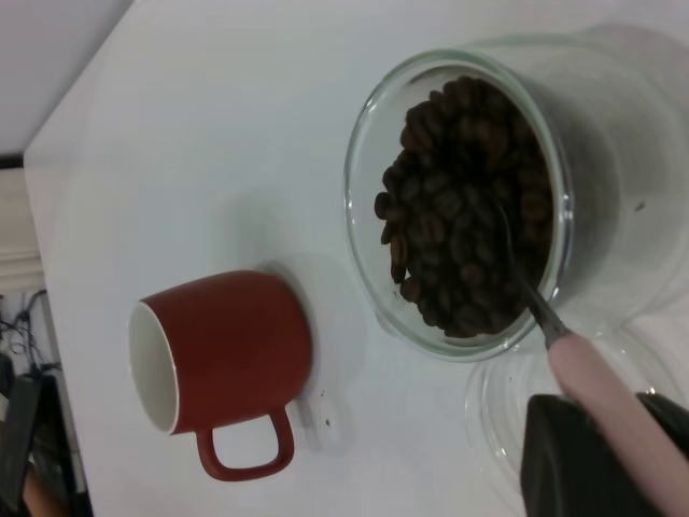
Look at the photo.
distance from camera to the point at [638, 50]?

21.3 cm

what depth is the cup lid located at [505, 420] at

28.2 cm

How far away from the viewer does the pink spoon located at [602, 400] sit?

11.6 cm

